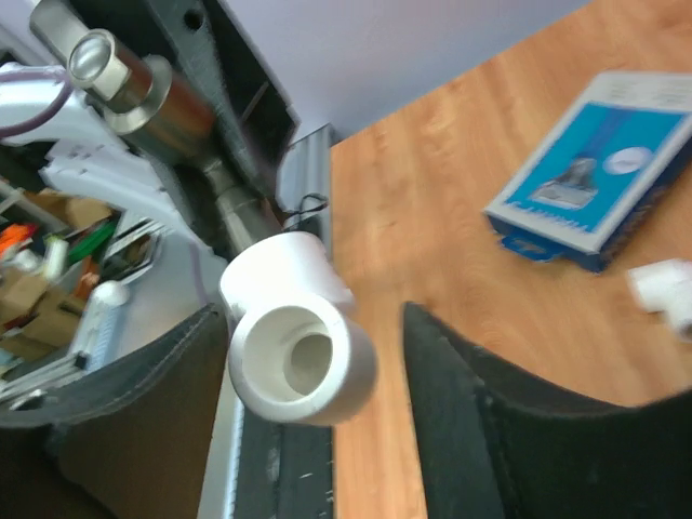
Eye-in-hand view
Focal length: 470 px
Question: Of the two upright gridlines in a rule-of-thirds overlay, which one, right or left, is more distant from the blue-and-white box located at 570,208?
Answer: left

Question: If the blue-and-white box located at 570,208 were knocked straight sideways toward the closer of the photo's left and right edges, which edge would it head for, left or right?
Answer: right

